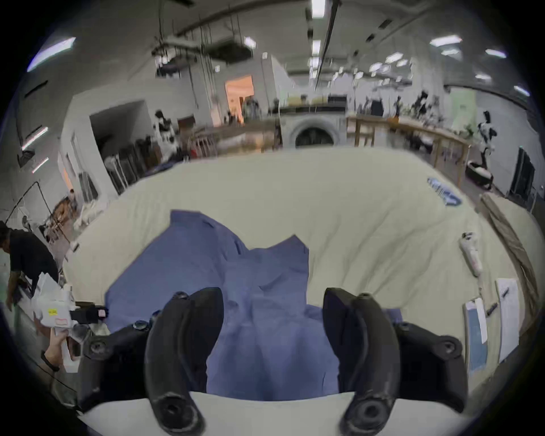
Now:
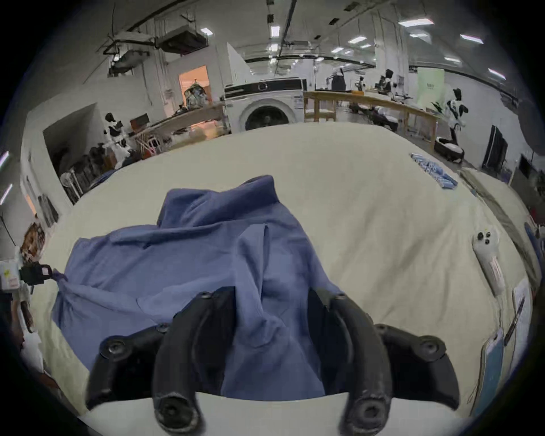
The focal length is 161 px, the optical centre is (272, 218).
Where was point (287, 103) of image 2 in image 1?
[332, 125]
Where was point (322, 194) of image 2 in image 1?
[359, 200]
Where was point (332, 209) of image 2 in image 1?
[365, 209]
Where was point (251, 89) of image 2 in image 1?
[302, 110]
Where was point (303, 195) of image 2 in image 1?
[348, 200]
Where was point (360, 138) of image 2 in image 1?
[389, 163]
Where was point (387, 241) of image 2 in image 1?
[394, 227]
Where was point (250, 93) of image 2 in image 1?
[300, 113]
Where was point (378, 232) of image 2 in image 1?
[389, 223]
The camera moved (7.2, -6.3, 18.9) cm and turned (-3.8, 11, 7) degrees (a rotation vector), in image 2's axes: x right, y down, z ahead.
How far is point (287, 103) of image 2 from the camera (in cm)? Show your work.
In image 1: (332, 125)
Lens distortion: too large to triangulate
Depth by eye ~ 102.0 cm
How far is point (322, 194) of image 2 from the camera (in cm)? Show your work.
In image 1: (359, 200)
Lens distortion: too large to triangulate
Depth by eye ~ 27.5 cm
